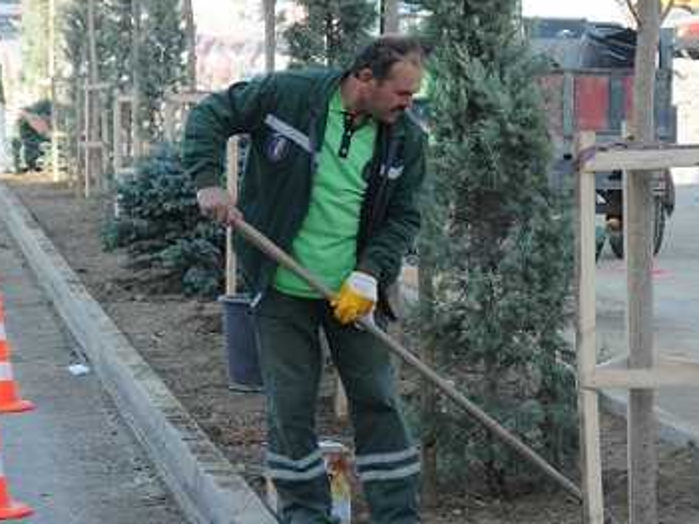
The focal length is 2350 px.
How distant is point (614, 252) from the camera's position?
2104cm

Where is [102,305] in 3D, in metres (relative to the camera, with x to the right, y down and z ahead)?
(-1.66, 0.29, 15.76)

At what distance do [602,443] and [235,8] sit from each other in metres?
69.1

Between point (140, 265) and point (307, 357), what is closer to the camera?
point (307, 357)

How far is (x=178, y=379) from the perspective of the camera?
1230 cm

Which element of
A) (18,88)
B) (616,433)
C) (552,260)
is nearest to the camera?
(552,260)

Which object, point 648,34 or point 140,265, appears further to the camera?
point 140,265

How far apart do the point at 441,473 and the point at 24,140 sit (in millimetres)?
23651

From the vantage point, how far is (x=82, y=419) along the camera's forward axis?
461 inches

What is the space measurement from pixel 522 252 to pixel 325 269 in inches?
42.9

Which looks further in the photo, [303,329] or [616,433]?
[616,433]

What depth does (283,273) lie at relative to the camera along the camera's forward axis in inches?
306

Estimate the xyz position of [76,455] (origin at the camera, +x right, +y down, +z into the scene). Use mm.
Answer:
(-1238, 877, 10630)

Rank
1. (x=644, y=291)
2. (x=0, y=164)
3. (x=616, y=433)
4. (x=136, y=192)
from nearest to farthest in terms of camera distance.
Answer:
1. (x=644, y=291)
2. (x=616, y=433)
3. (x=136, y=192)
4. (x=0, y=164)

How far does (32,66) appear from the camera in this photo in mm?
46591

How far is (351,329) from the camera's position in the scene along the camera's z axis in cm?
786

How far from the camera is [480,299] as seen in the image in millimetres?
8609

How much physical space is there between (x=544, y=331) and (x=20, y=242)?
43.6 ft

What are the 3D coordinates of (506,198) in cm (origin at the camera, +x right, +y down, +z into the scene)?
(57, -23, 855)

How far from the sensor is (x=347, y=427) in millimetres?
10538

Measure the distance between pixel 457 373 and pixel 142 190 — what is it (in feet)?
24.4

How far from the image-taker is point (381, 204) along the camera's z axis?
772 centimetres

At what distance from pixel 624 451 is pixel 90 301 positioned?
254 inches
